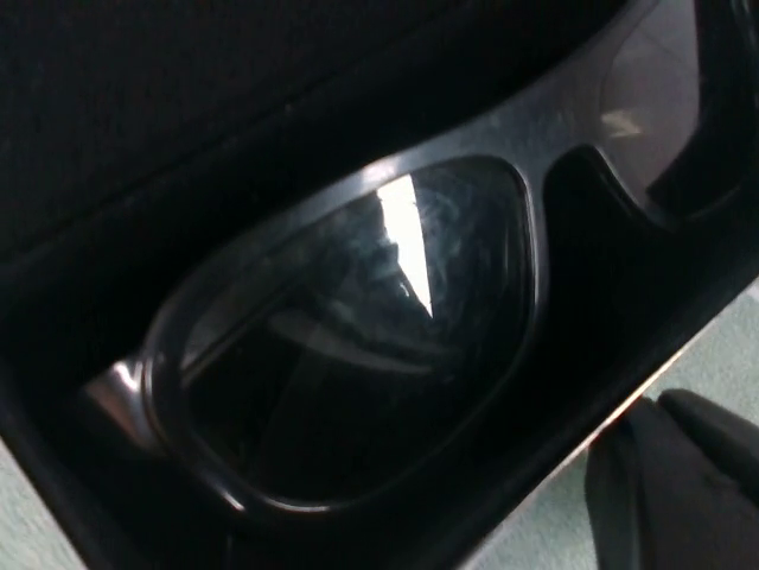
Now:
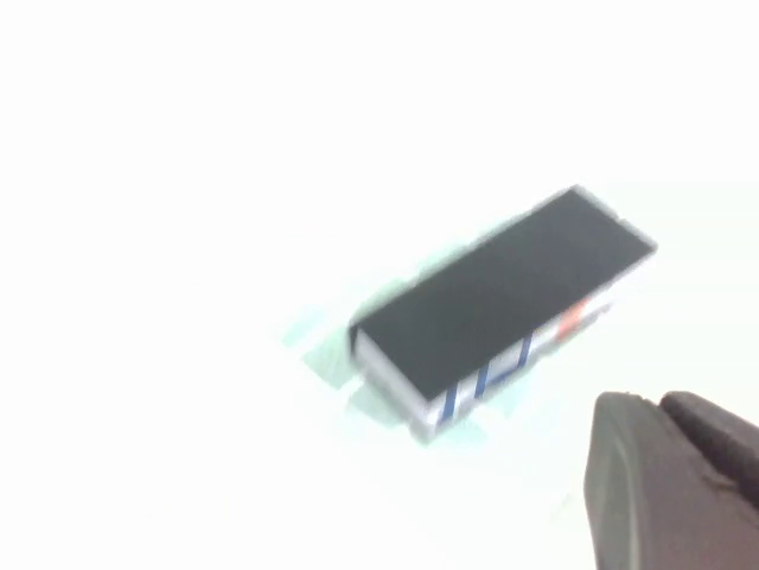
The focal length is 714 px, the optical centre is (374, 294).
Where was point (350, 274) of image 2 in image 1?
out of view
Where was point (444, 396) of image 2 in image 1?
out of view
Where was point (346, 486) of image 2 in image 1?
out of view
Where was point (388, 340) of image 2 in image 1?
out of view
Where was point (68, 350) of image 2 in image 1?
out of view
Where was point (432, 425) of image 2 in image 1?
out of view
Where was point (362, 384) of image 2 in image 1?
out of view
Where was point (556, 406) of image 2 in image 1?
out of view
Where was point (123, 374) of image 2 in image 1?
out of view
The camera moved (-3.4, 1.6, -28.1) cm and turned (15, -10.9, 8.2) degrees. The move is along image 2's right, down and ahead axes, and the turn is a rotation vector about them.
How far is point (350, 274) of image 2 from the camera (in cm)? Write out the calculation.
Same point in image 1: out of view, so can't triangulate
Depth by eye ≈ 42.3 cm
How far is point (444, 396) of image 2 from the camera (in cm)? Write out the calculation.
Same point in image 1: out of view, so can't triangulate
Depth by eye ≈ 34.7 cm
